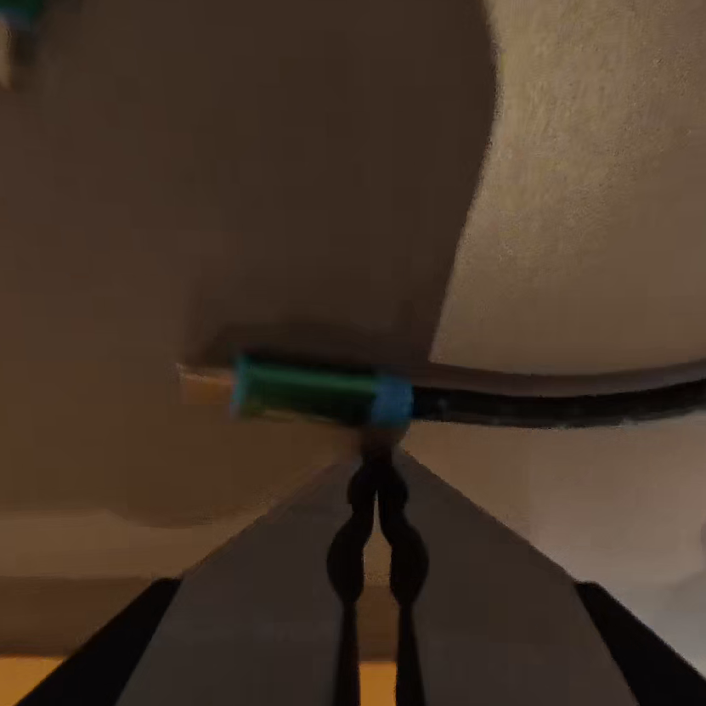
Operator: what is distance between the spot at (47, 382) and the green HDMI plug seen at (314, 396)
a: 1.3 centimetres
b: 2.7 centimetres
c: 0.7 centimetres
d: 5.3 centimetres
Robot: d
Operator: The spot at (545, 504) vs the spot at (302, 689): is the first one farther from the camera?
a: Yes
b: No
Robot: a
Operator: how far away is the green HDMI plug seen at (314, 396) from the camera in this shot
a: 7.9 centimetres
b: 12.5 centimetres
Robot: b
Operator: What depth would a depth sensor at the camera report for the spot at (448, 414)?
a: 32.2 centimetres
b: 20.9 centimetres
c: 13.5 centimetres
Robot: c
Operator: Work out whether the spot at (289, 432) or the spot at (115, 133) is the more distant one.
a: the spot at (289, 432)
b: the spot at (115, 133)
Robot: a
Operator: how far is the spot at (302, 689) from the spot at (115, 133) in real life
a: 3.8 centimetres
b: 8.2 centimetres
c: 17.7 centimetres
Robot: b
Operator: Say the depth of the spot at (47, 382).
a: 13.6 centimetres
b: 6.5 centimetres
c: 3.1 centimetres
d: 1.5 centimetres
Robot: a
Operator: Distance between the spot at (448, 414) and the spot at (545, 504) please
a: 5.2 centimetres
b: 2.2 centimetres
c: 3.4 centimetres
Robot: a
